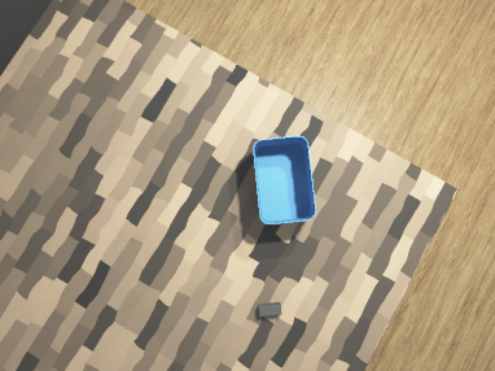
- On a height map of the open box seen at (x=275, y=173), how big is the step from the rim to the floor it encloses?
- 10.8 centimeters
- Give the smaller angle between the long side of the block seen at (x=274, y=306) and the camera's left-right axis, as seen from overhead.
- 6 degrees
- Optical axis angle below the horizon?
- 86 degrees
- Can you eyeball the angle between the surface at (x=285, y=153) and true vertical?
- 90 degrees
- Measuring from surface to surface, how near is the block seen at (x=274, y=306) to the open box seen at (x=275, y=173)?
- 19.4 centimeters
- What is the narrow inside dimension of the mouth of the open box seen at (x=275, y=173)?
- 12.3 centimeters
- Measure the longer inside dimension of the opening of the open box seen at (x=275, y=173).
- 18.9 centimeters
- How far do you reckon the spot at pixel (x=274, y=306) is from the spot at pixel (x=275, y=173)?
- 32.1 centimeters
